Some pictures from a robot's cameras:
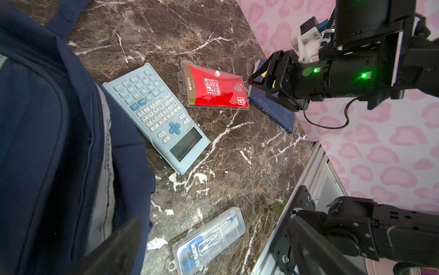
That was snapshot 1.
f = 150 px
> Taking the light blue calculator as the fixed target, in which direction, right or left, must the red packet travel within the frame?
left
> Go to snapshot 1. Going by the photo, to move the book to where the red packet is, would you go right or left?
left
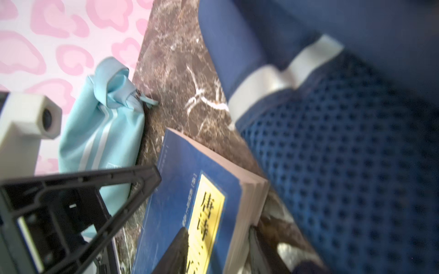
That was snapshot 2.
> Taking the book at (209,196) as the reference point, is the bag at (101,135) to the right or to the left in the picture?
left
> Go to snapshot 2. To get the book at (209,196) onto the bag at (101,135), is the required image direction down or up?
up
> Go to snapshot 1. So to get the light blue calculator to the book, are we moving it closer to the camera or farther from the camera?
farther
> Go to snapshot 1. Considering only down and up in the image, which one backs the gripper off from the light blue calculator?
down
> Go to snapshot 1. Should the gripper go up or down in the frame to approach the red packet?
up
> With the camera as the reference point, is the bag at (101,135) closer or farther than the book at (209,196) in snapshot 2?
farther
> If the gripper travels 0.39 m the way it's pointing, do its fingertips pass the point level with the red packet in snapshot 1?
Yes.
